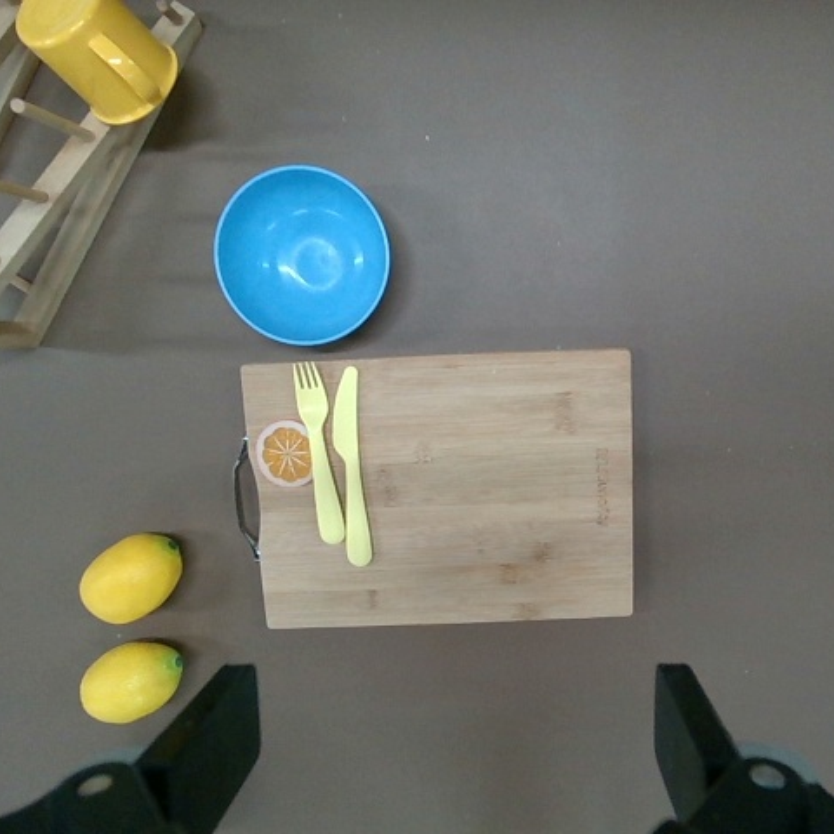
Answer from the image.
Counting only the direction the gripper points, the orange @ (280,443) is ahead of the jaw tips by 41cm.
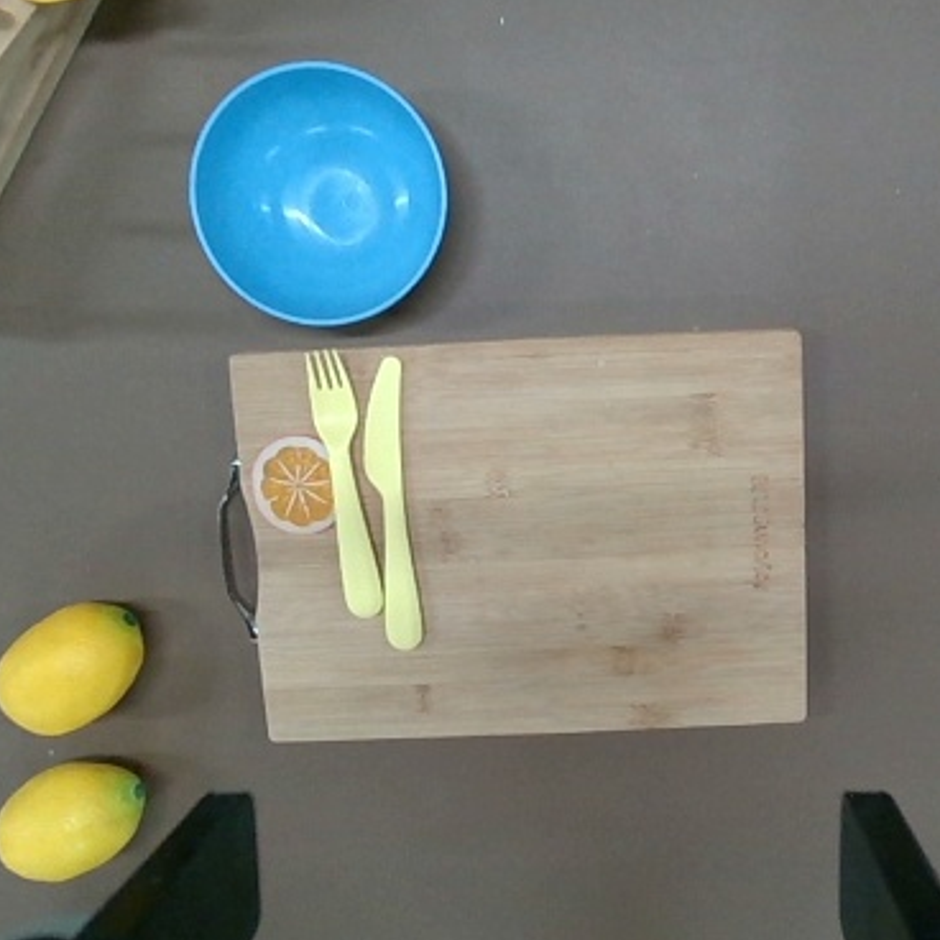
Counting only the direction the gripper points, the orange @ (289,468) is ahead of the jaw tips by 41cm.
